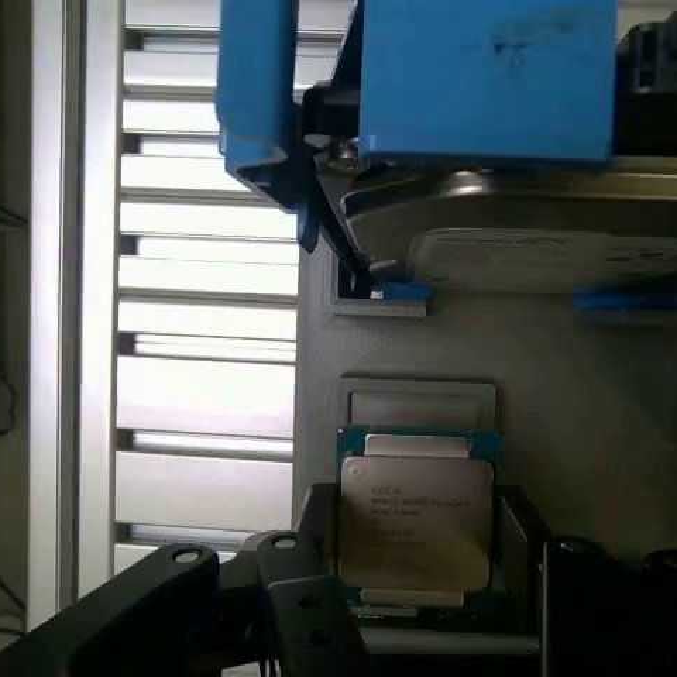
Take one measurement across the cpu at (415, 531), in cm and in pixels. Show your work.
Actual size ≈ 4.4 cm
Edge pixels: (412, 604), (420, 431)
Size in the image = √((420 − 412)² + (604 − 431)²) = 173 px
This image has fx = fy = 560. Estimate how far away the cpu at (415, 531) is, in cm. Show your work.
Depth = focal length × actual size / size in the image = 560 × 4.4 / 173 = 14.2 cm
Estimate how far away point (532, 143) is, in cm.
5.5
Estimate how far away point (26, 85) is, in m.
1.029
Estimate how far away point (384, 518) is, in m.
0.141
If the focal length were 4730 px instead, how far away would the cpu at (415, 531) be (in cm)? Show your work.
Depth = focal length × actual size / size in the image = 4730 × 4.4 / 173 = 120.3 cm
